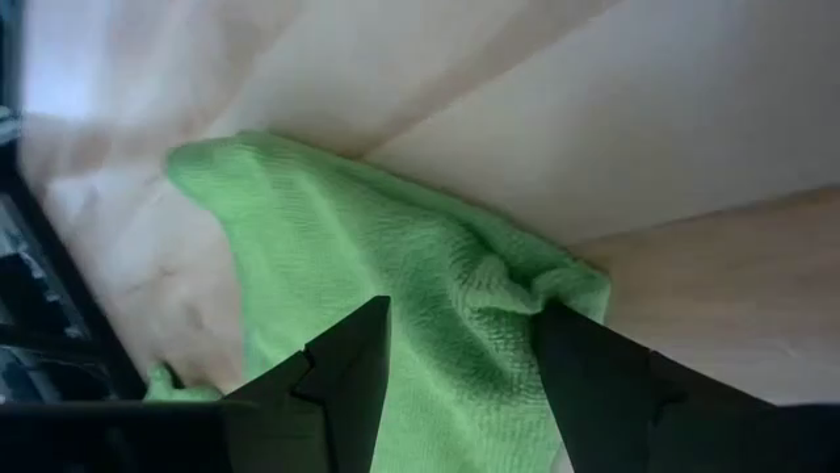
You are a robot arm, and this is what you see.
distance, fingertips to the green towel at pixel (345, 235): 4.7 cm
